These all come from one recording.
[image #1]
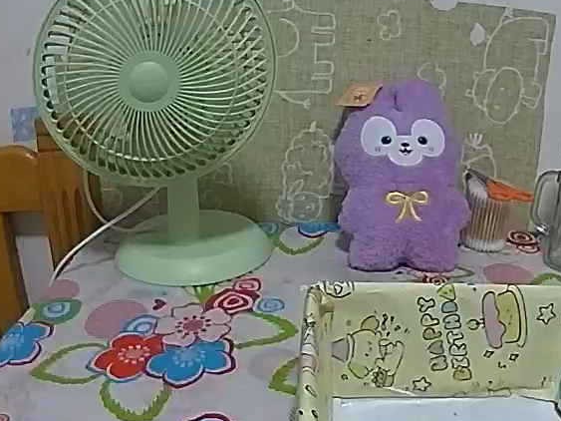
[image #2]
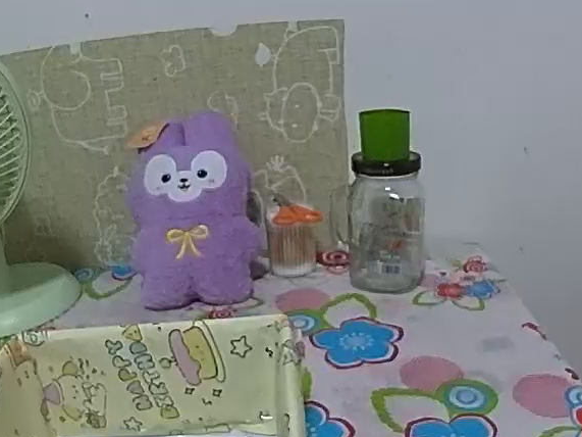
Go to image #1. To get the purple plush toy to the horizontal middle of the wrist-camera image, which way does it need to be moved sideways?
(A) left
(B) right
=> (A)
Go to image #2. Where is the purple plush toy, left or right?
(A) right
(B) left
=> (B)
